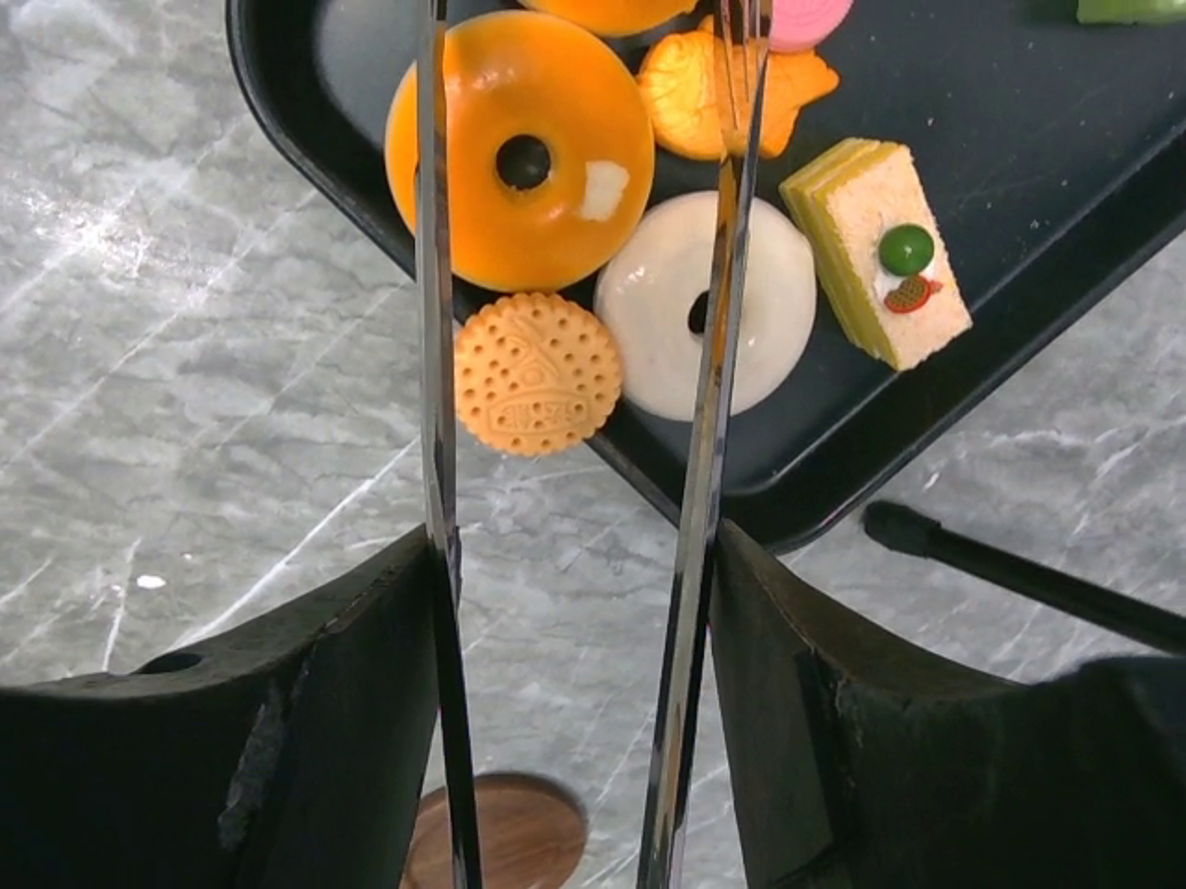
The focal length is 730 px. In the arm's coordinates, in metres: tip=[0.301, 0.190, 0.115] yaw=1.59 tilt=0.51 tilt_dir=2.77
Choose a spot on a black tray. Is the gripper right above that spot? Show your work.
Black tray: pixel (1044, 121)
Where the gripper would land: (544, 419)
Error right in the image ≈ 0.176 m
Error up in the image ≈ 0.078 m
Image right, in the arm's axes = (cos(yaw), sin(yaw)) = (cos(1.59), sin(1.59)) = (-0.019, 1.000)
Image up, in the arm's axes = (-sin(yaw), cos(yaw)) = (-1.000, -0.019)
Move = error right × image right + error up × image up = 0.176 × (-0.019, 1.000) + 0.078 × (-1.000, -0.019) = (-0.081, 0.175) m
Target = tip + move = (0.301, 0.190) + (-0.081, 0.175) = (0.220, 0.365) m
Length of the move = √((-0.081)² + 0.175²) = 0.193 m
Lined up (within 0.02 m)? 0.193 ≥ 0.02, so no
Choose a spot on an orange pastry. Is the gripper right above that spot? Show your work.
Orange pastry: pixel (549, 121)
Where the gripper would land: (544, 419)
Error right in the image ≈ 0.004 m
Error up in the image ≈ 0.078 m
Image right, in the arm's axes = (cos(yaw), sin(yaw)) = (cos(1.59), sin(1.59)) = (-0.019, 1.000)
Image up, in the arm's axes = (-sin(yaw), cos(yaw)) = (-1.000, -0.019)
Move = error right × image right + error up × image up = 0.004 × (-0.019, 1.000) + 0.078 × (-1.000, -0.019) = (-0.078, 0.003) m
Target = tip + move = (0.301, 0.190) + (-0.078, 0.003) = (0.223, 0.193) m
Length of the move = √((-0.078)² + 0.003²) = 0.078 m
Lined up (within 0.02 m)? 0.078 ≥ 0.02, so no
